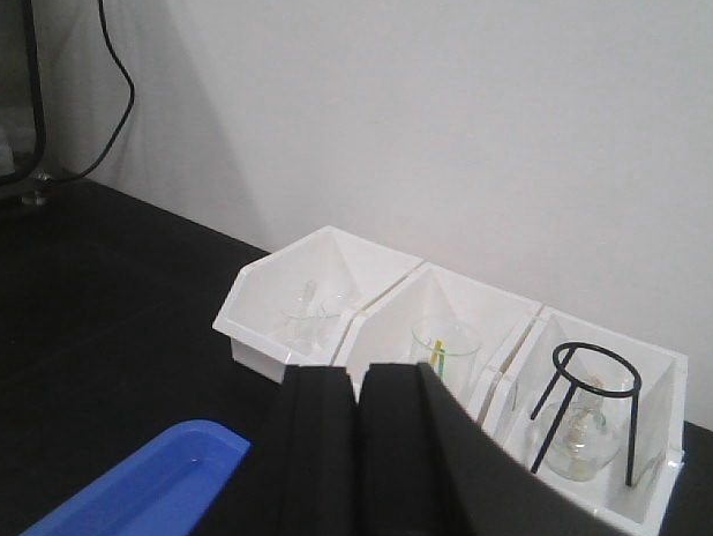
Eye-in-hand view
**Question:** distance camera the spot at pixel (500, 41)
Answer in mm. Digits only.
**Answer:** 675

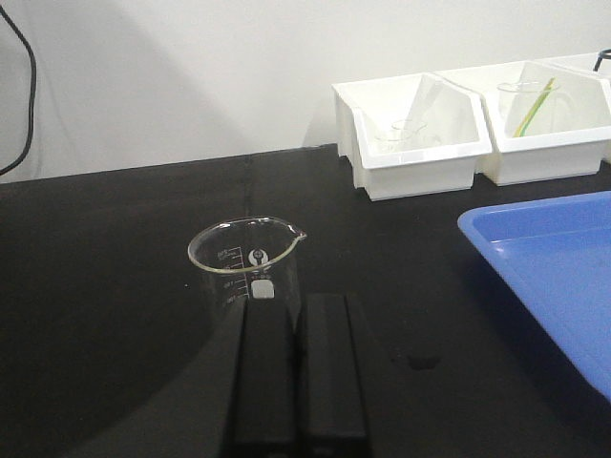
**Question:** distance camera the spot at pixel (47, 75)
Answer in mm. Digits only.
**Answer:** 748

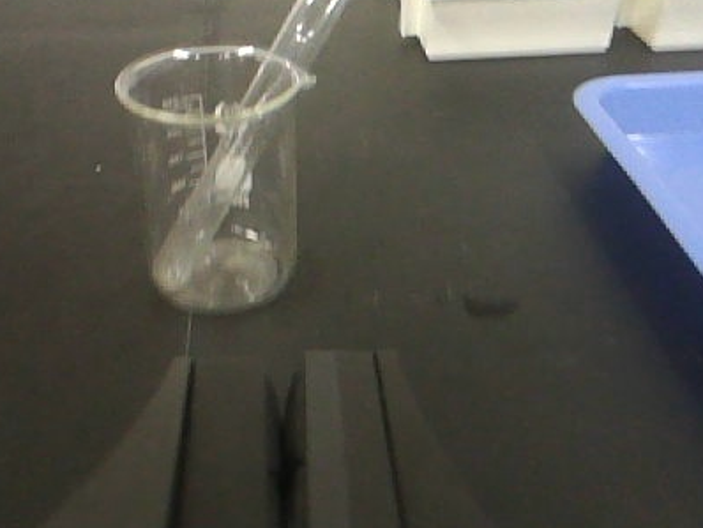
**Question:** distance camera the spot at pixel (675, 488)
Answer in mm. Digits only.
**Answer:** 315

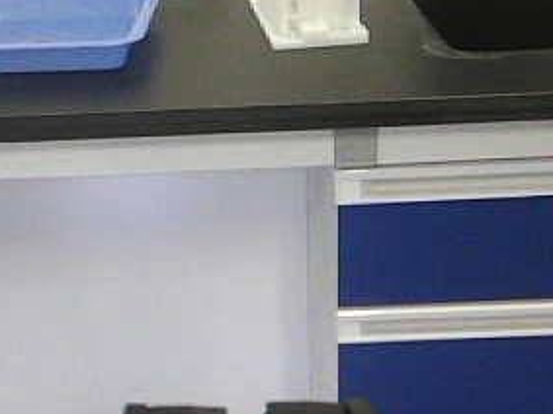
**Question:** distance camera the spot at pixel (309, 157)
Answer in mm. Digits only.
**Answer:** 858

